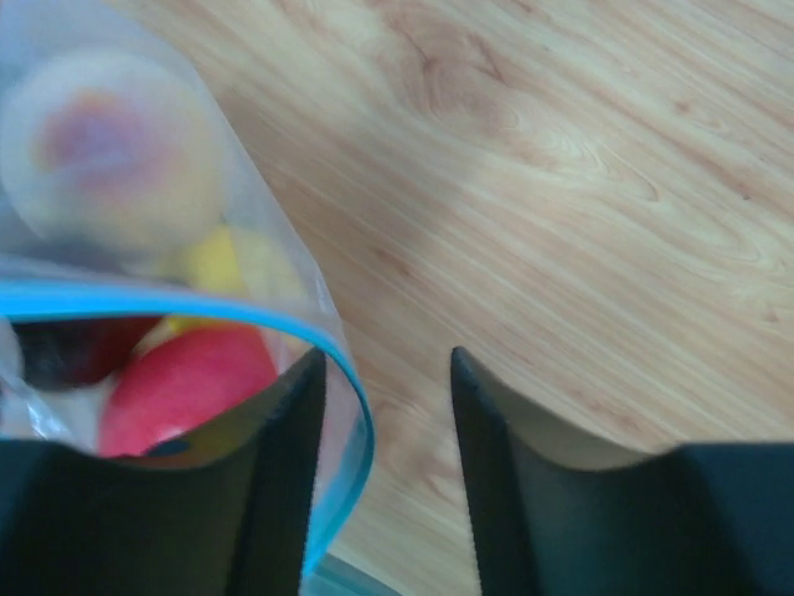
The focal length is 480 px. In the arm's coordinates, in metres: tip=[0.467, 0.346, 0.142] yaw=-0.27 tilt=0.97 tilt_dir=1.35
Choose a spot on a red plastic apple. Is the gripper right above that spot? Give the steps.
Red plastic apple: pixel (205, 371)
Where the gripper would land: (403, 354)
Offset right in the image ≈ -0.059 m
Offset up in the image ≈ -0.004 m
Image right, in the arm's axes = (cos(yaw), sin(yaw)) = (cos(-0.27), sin(-0.27)) = (0.964, -0.267)
Image up, in the arm's axes = (-sin(yaw), cos(yaw)) = (0.267, 0.964)
Move = offset right × image right + offset up × image up = -0.059 × (0.964, -0.267) + (-0.004) × (0.267, 0.964) = (-0.058, 0.012) m
Target = tip + move = (0.467, 0.346) + (-0.058, 0.012) = (0.409, 0.358) m
Length of the move = √((-0.058)² + 0.012²) = 0.059 m
Lined up (within 0.02 m)? 0.059 ≥ 0.02, so no
